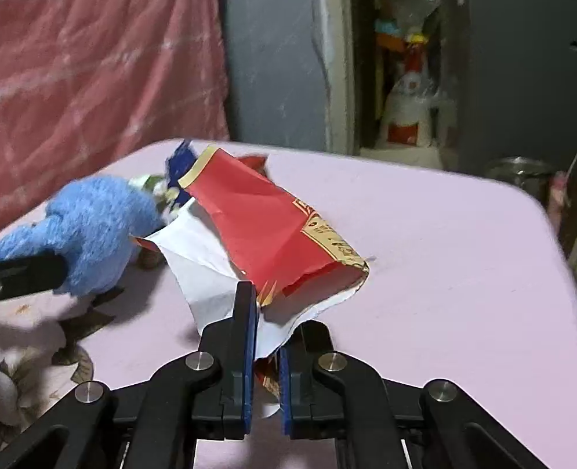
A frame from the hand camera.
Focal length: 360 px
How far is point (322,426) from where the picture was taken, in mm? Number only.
71
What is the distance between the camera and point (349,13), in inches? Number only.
25.4
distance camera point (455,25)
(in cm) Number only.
97.7
